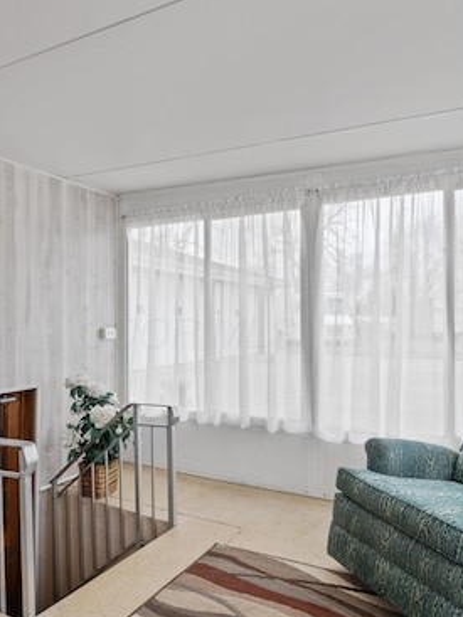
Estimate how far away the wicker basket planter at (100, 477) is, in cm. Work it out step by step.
Edge pixels: (100, 463), (100, 499)
Real span ~ 26.6 cm
Span in pixels = 499 - 463 = 36 px
Focal length ~ 510 px
Distance from the camera = focal length * real span / span in pixels = 510 * 26.6 / 36 = 376.8 cm
